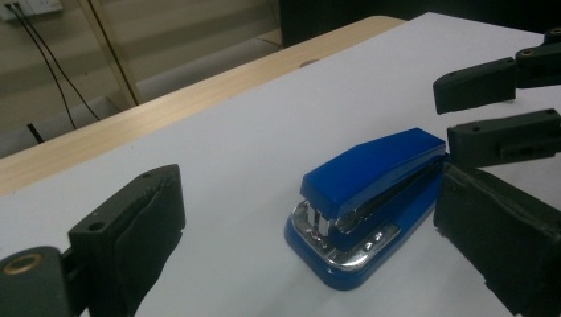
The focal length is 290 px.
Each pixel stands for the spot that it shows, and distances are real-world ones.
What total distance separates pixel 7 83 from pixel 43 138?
1.601 ft

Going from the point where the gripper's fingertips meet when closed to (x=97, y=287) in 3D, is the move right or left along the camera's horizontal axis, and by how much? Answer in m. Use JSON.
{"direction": "left", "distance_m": 0.050}

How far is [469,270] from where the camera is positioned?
160mm

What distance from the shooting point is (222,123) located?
27.8cm

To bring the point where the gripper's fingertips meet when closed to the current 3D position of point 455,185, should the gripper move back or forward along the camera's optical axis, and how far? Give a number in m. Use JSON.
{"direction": "back", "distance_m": 0.031}

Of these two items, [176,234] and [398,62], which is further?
[398,62]

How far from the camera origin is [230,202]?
20.6 cm

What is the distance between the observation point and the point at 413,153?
0.17 m

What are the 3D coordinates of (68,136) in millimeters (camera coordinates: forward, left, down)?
(311, 232, -24)

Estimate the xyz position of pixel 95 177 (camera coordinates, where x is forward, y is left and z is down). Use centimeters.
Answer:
(23.2, 15.0, 1.5)

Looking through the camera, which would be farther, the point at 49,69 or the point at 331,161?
the point at 49,69

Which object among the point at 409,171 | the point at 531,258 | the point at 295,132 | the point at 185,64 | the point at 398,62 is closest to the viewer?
the point at 531,258

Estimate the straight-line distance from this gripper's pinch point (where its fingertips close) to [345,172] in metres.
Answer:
0.04

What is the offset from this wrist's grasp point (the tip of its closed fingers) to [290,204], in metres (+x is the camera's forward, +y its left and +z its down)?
(0.088, 0.003, 0.024)

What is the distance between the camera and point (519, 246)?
0.06m

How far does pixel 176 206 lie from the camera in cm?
8.8

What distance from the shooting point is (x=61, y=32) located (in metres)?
1.02

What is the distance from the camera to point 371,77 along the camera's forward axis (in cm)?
32.9

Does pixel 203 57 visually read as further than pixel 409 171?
Yes

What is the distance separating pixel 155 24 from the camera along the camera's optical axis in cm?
123.6

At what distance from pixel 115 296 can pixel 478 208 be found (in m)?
0.09

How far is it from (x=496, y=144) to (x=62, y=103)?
4.456ft

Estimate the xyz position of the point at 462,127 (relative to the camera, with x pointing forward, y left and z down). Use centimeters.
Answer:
(12.1, -7.7, -1.3)

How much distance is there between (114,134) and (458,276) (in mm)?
330

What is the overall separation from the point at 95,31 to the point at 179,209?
1322 millimetres

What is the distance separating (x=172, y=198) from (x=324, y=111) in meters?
0.22

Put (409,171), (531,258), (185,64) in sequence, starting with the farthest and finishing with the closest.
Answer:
(185,64) → (409,171) → (531,258)
